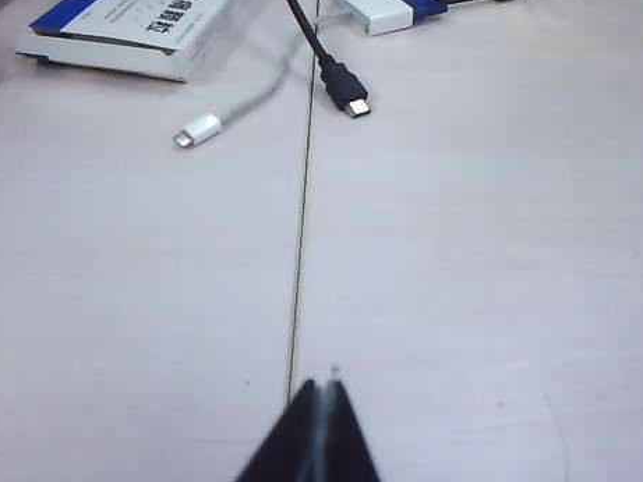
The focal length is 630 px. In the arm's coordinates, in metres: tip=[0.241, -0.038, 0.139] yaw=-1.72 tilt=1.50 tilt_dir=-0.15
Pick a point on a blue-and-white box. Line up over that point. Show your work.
Blue-and-white box: at (149, 2)
Where the gripper would land: below the picture
Gap right in the picture: about -0.149 m
Gap up in the picture: about 0.352 m
Picture right, in the arm's axes = (cos(yaw), sin(yaw)) = (cos(-1.72), sin(-1.72)) = (-0.149, -0.989)
Picture up, in the arm's axes = (-sin(yaw), cos(yaw)) = (0.989, -0.149)
Move = gap right * picture right + gap up * picture up = -0.149 * (-0.149, -0.989) + 0.352 * (0.989, -0.149) = (0.370, 0.095) m
Target = tip + move = (0.241, -0.038) + (0.370, 0.095) = (0.611, 0.057) m
Length of the move = sqrt(0.370^2 + 0.095^2) = 0.382 m
Lined up to begin with (within 0.02 m)? 0.382 >= 0.02, so no
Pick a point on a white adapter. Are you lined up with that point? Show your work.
White adapter: at (375, 7)
Where the gripper would land: below the picture
Gap right in the picture: about 0.003 m
Gap up in the picture: about 0.397 m
Picture right, in the arm's axes = (cos(yaw), sin(yaw)) = (cos(-1.72), sin(-1.72)) = (-0.149, -0.989)
Picture up, in the arm's axes = (-sin(yaw), cos(yaw)) = (0.989, -0.149)
Move = gap right * picture right + gap up * picture up = 0.003 * (-0.149, -0.989) + 0.397 * (0.989, -0.149) = (0.392, -0.062) m
Target = tip + move = (0.241, -0.038) + (0.392, -0.062) = (0.633, -0.100) m
Length of the move = sqrt(0.392^2 + (-0.062)^2) = 0.397 m
Lined up (within 0.02 m)? 0.397 >= 0.02, so no
